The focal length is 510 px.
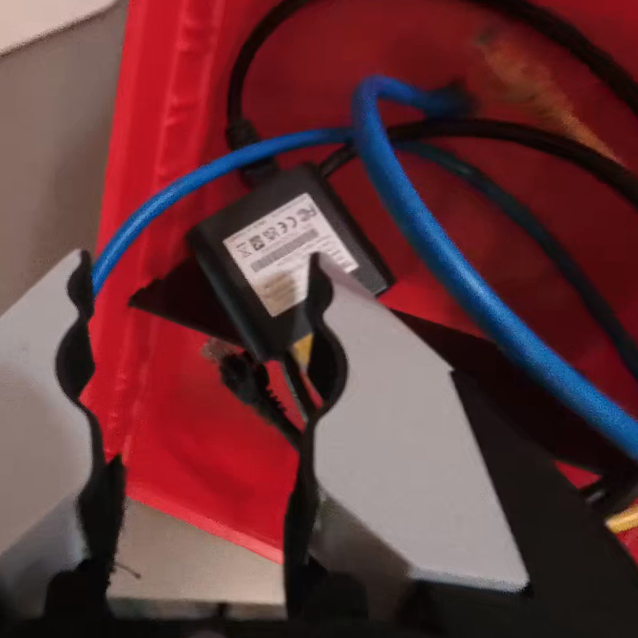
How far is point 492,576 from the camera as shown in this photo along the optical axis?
0.07 meters

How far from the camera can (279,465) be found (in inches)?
12.36

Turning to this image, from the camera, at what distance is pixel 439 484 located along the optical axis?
0.253 feet

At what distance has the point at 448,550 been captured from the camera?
69 millimetres

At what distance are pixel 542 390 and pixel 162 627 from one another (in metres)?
0.19

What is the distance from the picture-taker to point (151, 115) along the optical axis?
15.3 cm

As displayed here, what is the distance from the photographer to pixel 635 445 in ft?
0.44

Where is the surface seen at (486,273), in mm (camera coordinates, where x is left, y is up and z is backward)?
(-70, 21, -256)

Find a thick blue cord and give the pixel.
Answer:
(484, 291)

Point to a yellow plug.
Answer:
(302, 347)

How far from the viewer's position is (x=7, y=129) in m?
0.24

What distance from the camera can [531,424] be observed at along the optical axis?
0.20m

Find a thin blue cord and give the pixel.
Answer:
(185, 185)

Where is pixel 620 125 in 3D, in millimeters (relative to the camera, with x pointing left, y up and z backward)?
(-108, 74, -225)

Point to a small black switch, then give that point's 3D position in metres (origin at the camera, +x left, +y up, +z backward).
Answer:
(291, 244), at (0.011, 0.025, -0.169)
